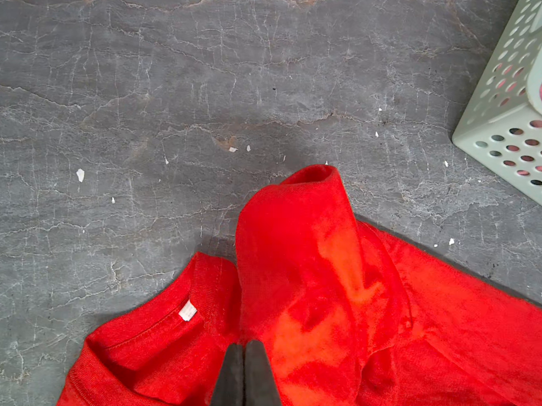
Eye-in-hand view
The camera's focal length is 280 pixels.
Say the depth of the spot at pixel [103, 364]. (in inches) about 7.7 inches
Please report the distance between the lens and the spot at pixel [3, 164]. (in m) about 0.212 metres
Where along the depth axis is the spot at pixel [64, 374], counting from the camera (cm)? about 20.0 centimetres
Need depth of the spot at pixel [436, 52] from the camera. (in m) about 0.303 metres
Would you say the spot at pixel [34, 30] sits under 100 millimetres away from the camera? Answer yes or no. no
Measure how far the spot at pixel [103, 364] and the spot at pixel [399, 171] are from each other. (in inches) about 11.4 inches
